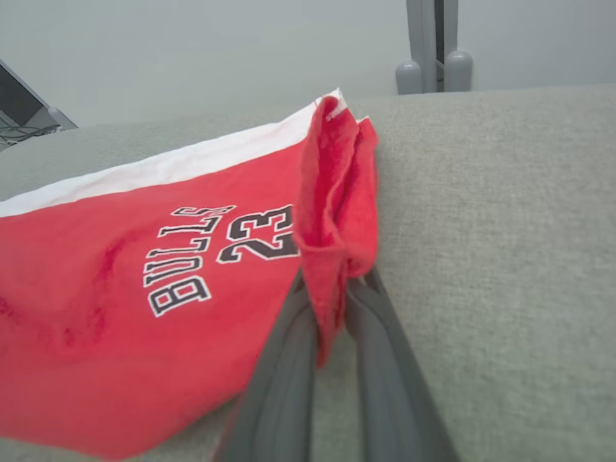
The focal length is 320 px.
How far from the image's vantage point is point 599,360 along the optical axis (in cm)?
8.7

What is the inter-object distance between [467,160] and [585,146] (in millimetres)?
58

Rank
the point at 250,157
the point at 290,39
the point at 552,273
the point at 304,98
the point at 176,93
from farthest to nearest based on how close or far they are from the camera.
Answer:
the point at 176,93
the point at 304,98
the point at 290,39
the point at 250,157
the point at 552,273

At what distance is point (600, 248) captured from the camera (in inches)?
4.21

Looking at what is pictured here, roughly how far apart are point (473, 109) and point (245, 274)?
17.1cm

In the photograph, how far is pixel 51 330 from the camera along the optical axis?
0.145m

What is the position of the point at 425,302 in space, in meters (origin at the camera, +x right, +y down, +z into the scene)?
(0.045, 0.027, 0.115)

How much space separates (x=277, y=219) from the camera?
142 mm

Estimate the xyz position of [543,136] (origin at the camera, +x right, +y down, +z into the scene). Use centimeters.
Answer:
(12.6, -5.1, 15.4)

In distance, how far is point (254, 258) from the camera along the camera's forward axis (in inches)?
5.12

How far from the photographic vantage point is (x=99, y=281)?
14.8 cm

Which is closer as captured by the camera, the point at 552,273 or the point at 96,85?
the point at 552,273

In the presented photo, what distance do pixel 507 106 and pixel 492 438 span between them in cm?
18.3

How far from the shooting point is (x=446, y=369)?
0.328 ft

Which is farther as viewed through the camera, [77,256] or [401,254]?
[77,256]

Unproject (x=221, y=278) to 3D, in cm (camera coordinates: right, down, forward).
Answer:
(-3.3, 1.9, 12.7)

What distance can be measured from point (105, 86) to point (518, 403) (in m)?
0.880

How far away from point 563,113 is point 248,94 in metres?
0.532

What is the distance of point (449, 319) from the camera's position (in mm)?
109

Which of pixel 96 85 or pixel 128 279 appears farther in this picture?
pixel 96 85

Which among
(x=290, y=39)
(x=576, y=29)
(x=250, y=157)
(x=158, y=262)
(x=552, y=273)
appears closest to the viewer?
(x=552, y=273)

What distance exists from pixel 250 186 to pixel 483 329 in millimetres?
125

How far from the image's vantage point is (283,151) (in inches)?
7.25
